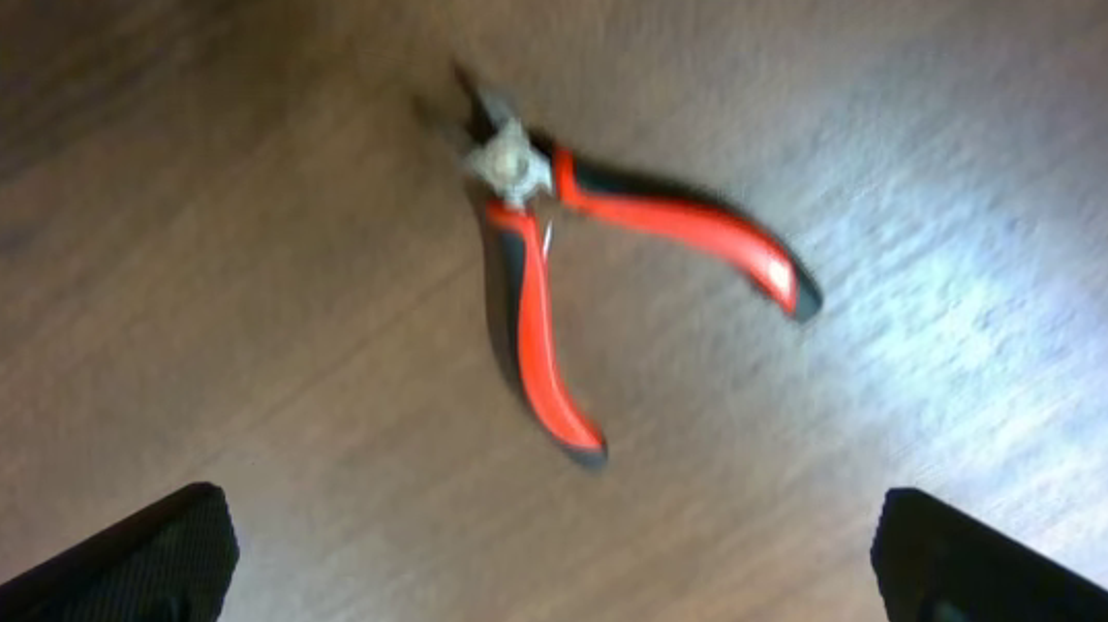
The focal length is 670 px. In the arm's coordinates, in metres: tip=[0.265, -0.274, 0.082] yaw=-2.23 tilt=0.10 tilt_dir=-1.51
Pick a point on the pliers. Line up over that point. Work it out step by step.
Pliers: at (526, 168)
Going straight down, the gripper lands at: (524, 297)
Offset right in the image ≈ 0.001 m
Offset up in the image ≈ 0.033 m
Image right, in the arm's axes = (cos(yaw), sin(yaw)) = (cos(-2.23), sin(-2.23)) = (-0.612, -0.790)
Image up, in the arm's axes = (-sin(yaw), cos(yaw)) = (0.790, -0.612)
Move = offset right * image right + offset up * image up = 0.001 * (-0.612, -0.790) + 0.033 * (0.790, -0.612) = (0.025, -0.021) m
Goal = tip + move = (0.265, -0.274) + (0.025, -0.021) = (0.290, -0.295) m
Length of the move = sqrt(0.025^2 + (-0.021)^2) = 0.033 m
Already lined up (within 0.02 m)? 0.033 >= 0.02, so no
